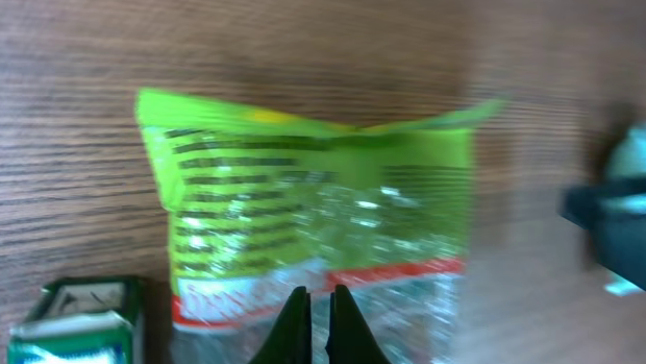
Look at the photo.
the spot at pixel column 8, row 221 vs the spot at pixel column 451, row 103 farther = The spot at pixel column 451, row 103.
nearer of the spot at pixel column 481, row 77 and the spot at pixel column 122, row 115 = The spot at pixel column 122, row 115.
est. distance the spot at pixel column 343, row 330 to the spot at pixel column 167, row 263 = 78mm.
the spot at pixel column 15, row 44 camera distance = 95mm.
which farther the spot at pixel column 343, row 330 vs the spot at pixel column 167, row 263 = The spot at pixel column 167, row 263.
